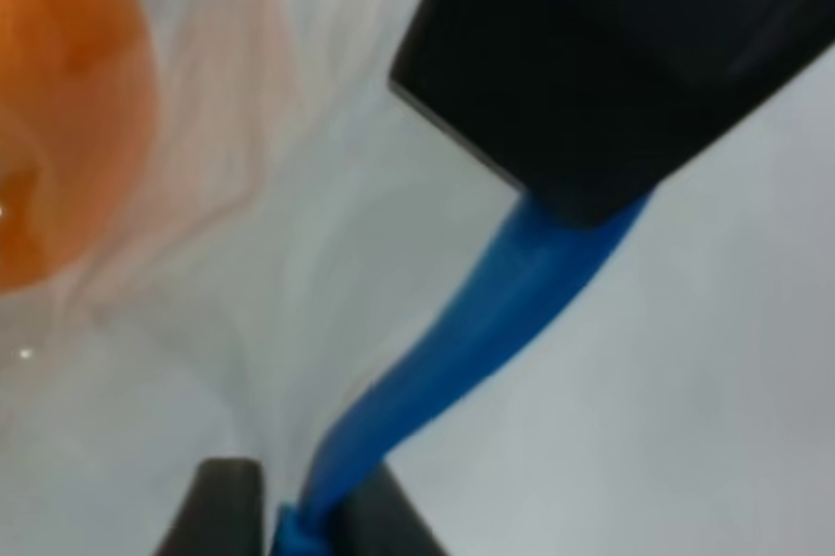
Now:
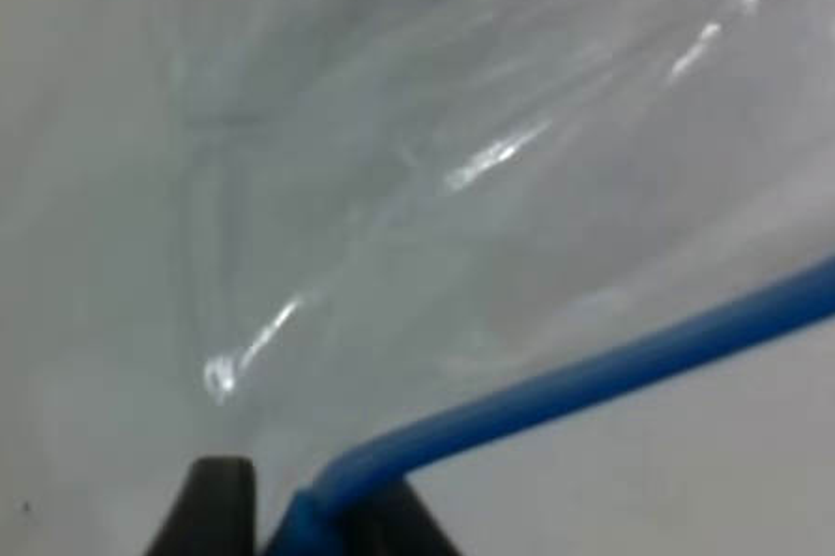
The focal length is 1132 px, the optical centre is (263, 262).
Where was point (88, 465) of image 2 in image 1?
out of view
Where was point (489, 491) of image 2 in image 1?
out of view
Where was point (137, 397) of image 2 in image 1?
out of view
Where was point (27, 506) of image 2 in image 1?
out of view
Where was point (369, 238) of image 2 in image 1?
out of view
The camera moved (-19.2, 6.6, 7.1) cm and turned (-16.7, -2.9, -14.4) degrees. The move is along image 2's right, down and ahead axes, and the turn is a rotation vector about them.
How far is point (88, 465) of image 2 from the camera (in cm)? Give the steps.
Match in image 1: out of view, so can't triangulate
Depth ≈ 18.1 cm
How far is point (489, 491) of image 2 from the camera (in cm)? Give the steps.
Match in image 1: out of view, so can't triangulate
Depth ≈ 17.5 cm
